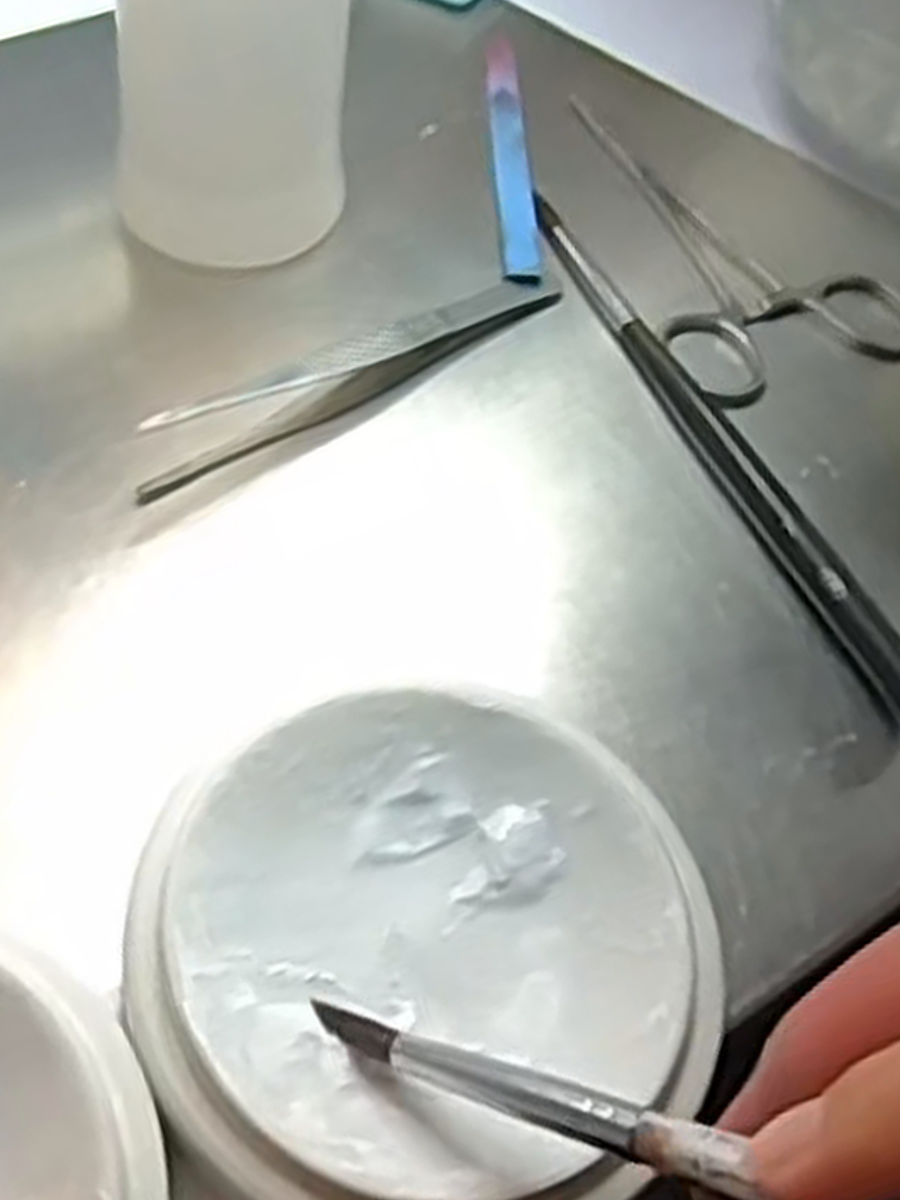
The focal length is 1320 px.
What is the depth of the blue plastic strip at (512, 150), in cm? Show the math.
Endpoints: (498, 45), (525, 285)
Actual size ≈ 6.7 cm
Size in pixels = sqrt((525 - 498)^2 + (285 - 45)^2) = 242 px
Distance = focal length * actual size / size in pixels = 1320 * 6.7 / 242 = 36.5 cm
